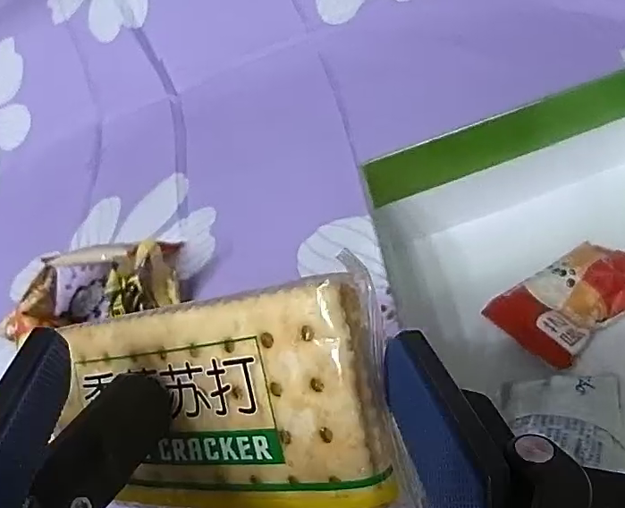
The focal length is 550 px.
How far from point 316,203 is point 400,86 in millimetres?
146

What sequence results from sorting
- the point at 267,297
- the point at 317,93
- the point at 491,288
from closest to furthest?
1. the point at 267,297
2. the point at 491,288
3. the point at 317,93

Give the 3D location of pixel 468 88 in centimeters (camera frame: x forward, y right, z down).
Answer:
(43.6, 13.5, -13.5)

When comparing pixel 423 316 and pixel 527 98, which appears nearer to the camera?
pixel 423 316

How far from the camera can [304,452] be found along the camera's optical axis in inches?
4.32

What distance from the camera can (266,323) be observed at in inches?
4.36

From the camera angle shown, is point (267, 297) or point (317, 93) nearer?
point (267, 297)

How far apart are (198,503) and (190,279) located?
11.61 inches

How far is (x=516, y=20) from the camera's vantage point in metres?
0.47

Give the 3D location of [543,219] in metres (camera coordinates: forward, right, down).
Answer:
(0.322, 0.144, -0.018)

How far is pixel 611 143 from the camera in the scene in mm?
310

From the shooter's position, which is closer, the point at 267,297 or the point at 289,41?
the point at 267,297

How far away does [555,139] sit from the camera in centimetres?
30.5

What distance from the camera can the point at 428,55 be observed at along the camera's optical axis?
0.48 m

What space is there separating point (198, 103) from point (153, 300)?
290 millimetres

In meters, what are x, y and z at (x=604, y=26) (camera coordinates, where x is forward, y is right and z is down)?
(0.425, 0.277, -0.195)

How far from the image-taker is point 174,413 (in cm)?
12.1

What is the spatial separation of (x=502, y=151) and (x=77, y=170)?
0.47 metres

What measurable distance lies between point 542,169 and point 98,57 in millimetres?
532

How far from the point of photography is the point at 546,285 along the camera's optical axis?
0.27 meters

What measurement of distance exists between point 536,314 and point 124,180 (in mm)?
421

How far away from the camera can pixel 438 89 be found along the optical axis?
45.1 cm

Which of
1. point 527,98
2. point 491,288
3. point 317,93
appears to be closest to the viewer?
point 491,288
